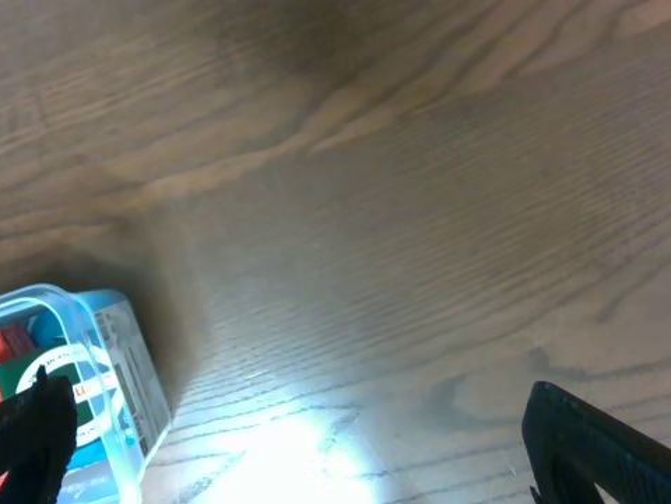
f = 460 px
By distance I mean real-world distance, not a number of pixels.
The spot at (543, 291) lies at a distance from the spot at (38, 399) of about 31.3 centimetres.
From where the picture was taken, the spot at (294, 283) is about 31.6 centimetres away.
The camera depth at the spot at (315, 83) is 31.3 centimetres.
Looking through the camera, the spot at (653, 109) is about 32.3 centimetres away.
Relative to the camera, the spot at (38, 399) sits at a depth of 7.9 centimetres.
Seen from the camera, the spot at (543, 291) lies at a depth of 32.3 centimetres.
